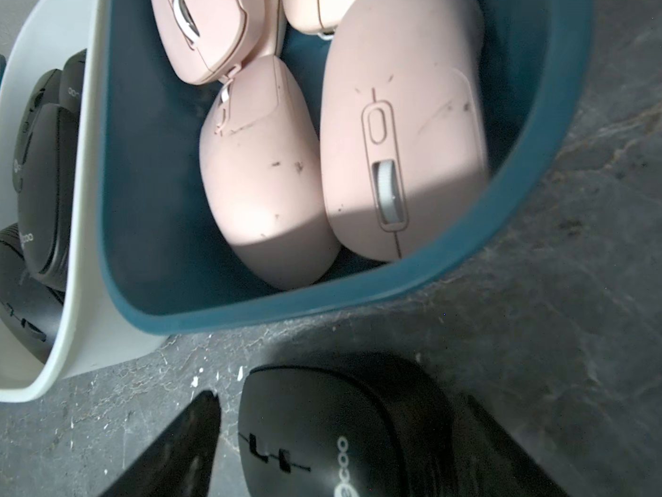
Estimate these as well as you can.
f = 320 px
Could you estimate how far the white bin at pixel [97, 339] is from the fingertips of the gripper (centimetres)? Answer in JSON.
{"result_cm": 12.4}

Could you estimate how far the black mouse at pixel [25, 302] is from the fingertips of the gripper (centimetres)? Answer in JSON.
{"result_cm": 20.9}

